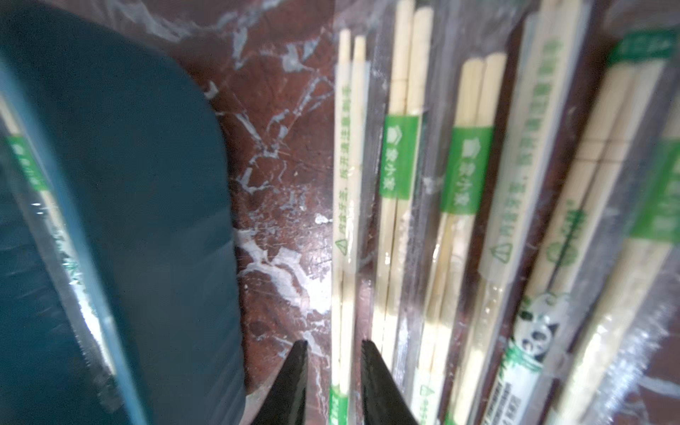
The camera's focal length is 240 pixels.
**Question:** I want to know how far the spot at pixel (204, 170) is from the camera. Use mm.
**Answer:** 89 millimetres

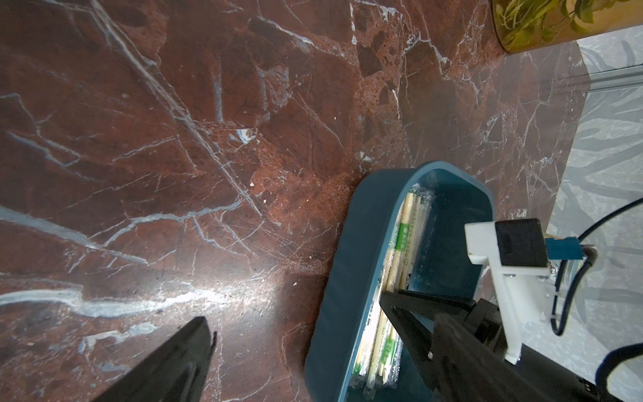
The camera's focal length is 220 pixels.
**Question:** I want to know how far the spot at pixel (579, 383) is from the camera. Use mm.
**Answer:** 146 millimetres

